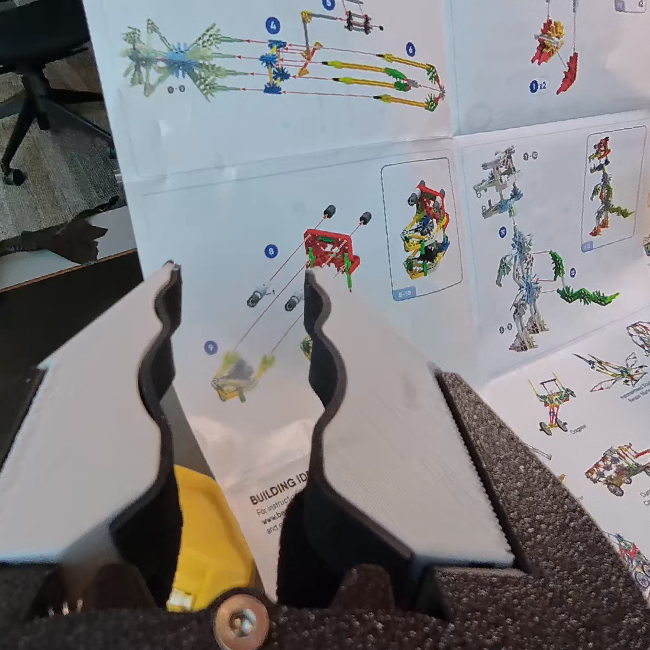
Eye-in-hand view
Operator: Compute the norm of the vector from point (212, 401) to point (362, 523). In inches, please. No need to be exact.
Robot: Estimated: 6 in.
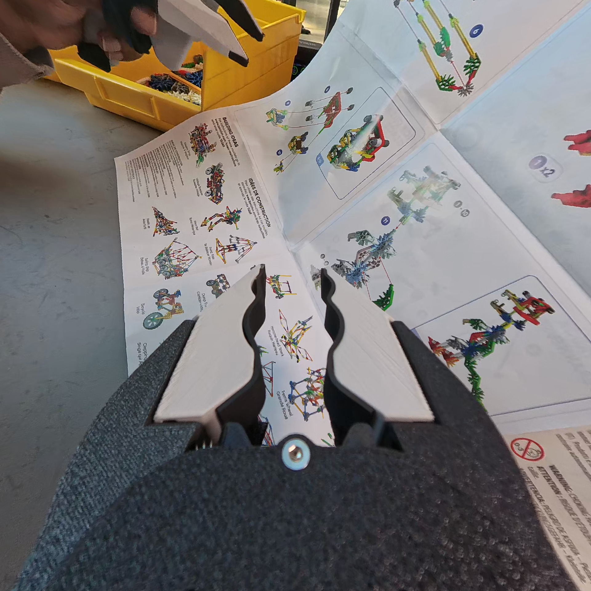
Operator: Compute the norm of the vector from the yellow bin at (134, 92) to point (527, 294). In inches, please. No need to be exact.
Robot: Estimated: 16 in.
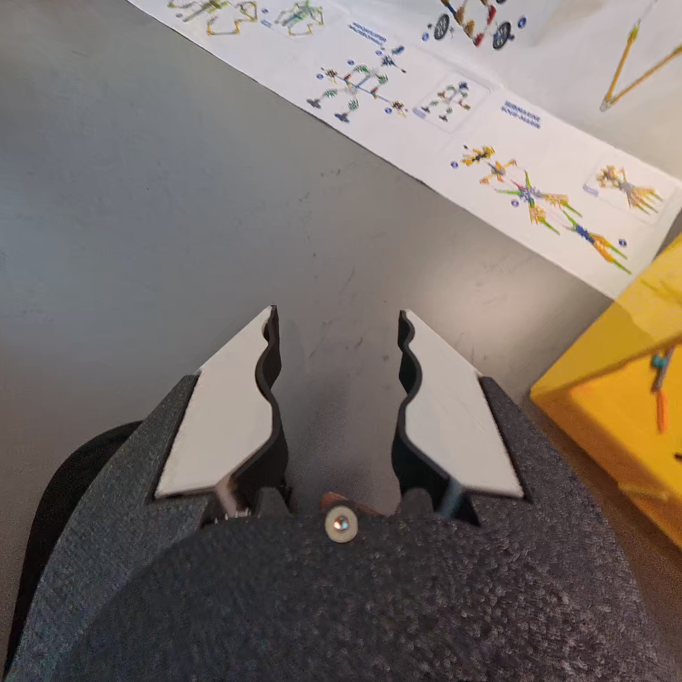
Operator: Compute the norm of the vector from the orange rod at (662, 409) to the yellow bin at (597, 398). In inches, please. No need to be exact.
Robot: Estimated: 4 in.
